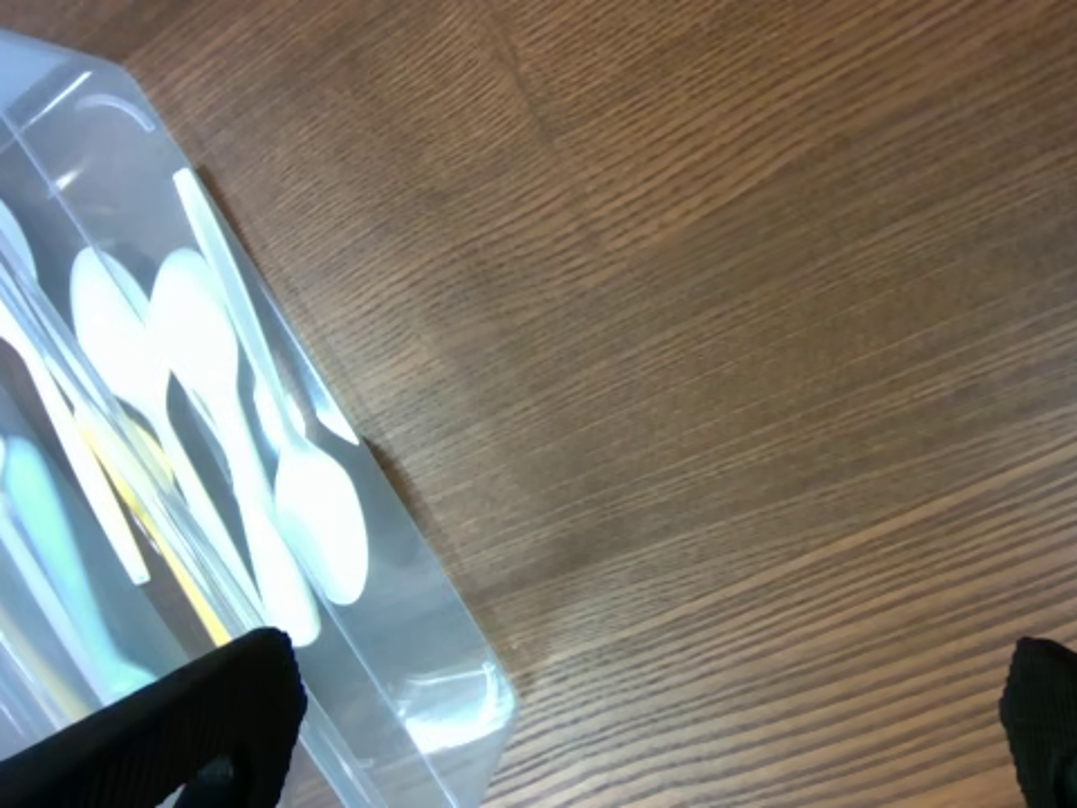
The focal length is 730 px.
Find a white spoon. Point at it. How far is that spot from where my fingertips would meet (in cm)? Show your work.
Where the fingertips would meet: pixel (649, 668), depth ≈ 9.5 cm
White spoon: pixel (315, 497), depth ≈ 28.0 cm
Ahead = object depth - fingertip depth = 28.0 - 9.5 = 18.5 cm
Right of the fingertips ≈ -12.9 cm
Down from the fingertips ≈ 0.2 cm
Straight-line distance = sqrt(ahead^2 + right^2 + down^2) = sqrt(18.5^2 + (-12.9)^2 + 0.2^2) = 22.6 cm
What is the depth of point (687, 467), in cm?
25.7
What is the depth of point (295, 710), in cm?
9.5
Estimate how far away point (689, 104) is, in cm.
22.9
